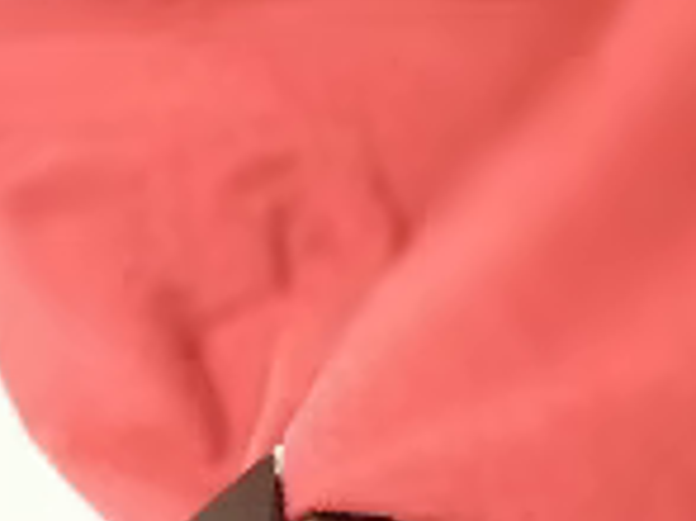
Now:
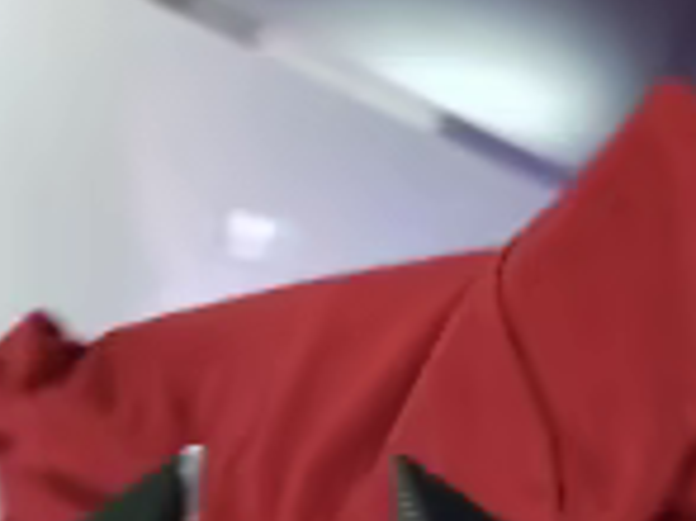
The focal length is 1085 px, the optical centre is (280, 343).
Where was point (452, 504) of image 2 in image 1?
on the gripper
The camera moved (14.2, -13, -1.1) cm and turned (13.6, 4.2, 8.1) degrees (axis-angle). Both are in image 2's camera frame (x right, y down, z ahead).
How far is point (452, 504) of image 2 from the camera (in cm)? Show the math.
Match in image 1: it moves with the camera, so can't triangulate
Depth by eye ~ 17.5 cm
